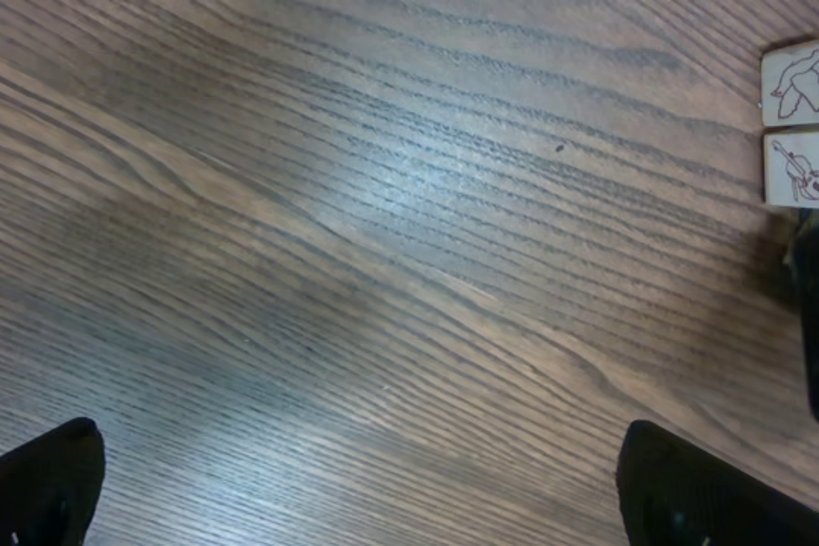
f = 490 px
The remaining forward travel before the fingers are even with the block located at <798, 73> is 13 cm.
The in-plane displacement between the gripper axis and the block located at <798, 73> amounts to 17 cm to the right and 6 cm up.
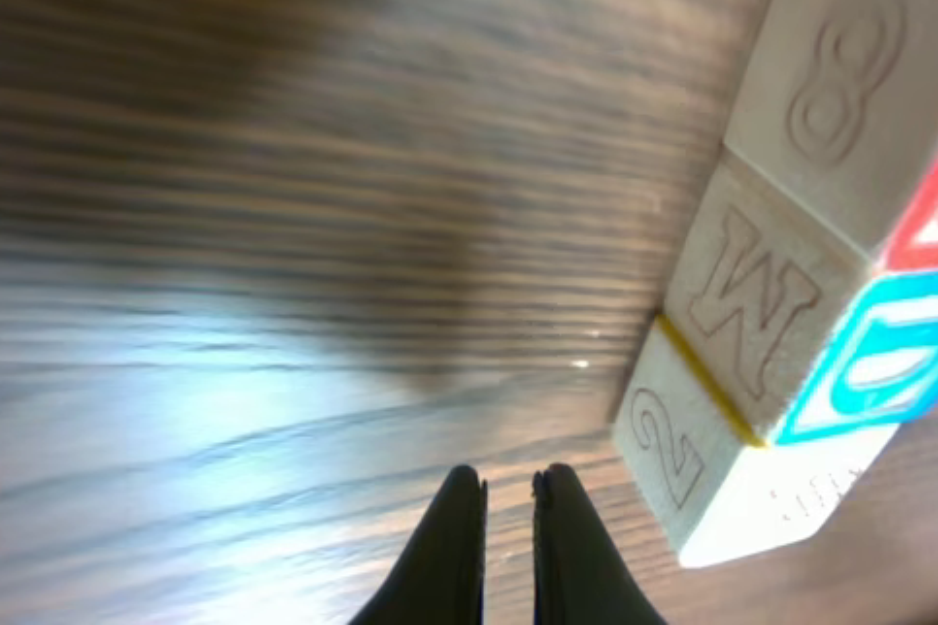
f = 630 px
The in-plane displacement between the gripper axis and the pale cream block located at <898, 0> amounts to 4 cm to the right and 7 cm up.
